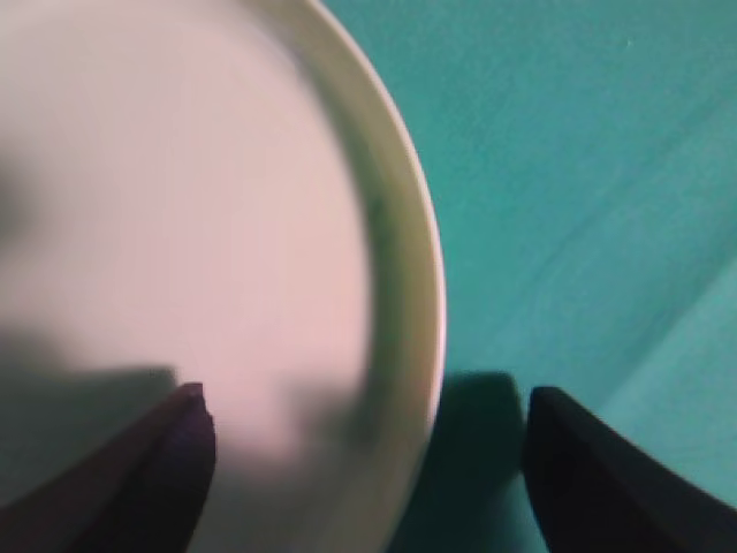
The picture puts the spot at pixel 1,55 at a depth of 114 millimetres.
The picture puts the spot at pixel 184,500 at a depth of 100 millimetres.
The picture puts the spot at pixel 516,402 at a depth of 132 millimetres.
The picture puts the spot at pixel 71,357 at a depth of 115 millimetres.
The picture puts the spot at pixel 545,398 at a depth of 107 millimetres.
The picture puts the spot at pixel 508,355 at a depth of 132 millimetres.
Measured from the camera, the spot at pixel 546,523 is 106 millimetres away.
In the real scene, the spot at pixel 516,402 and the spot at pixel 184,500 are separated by 74 millimetres, point to point.
